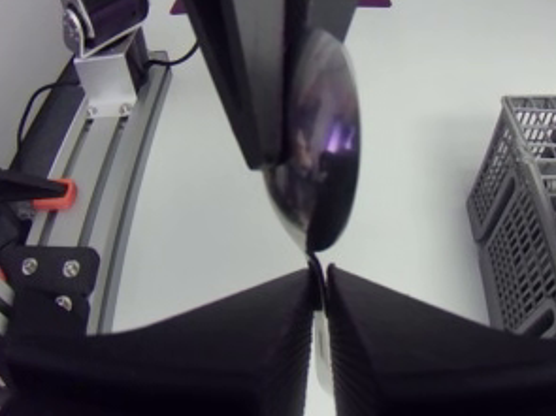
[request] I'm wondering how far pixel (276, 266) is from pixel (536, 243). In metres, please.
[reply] approx. 0.19 meters
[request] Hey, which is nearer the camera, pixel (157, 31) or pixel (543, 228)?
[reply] pixel (543, 228)
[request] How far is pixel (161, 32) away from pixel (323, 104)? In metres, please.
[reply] approx. 0.59 meters
